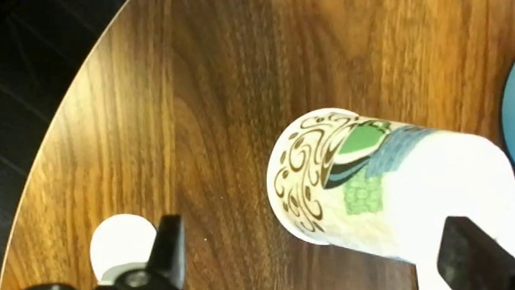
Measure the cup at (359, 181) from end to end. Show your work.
Real size ≈ 13.2 cm
Edge pixels: (268, 164), (507, 211)
Size in the image = √((507 − 268)² + (211 − 164)²) = 244 px
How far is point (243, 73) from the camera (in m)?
0.288
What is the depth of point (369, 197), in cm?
21.7
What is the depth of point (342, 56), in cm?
30.5
